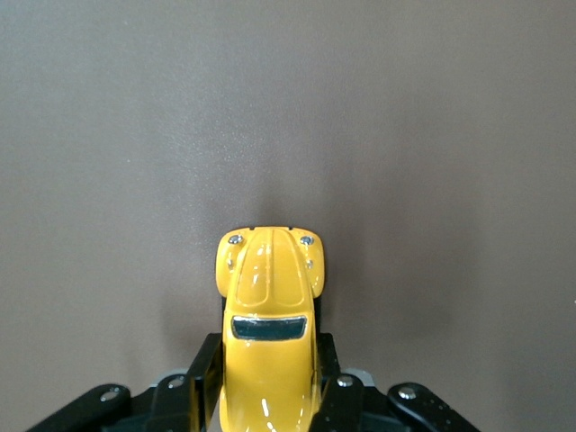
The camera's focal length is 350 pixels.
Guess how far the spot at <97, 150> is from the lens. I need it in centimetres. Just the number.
15.9
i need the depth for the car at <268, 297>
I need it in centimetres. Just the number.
13.3
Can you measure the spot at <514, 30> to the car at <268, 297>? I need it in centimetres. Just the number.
16.1
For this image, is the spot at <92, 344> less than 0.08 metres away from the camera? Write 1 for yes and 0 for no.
0
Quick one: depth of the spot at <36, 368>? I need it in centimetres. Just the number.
16.6
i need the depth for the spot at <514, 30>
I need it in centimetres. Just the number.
15.7
